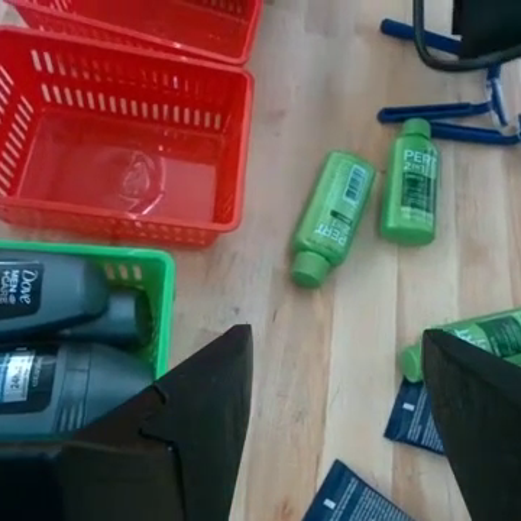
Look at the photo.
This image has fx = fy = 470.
Query: Is the green basket @ 2,249 positioned less than 400 mm from the arm's fingertips? (Y/N)
Result: Y
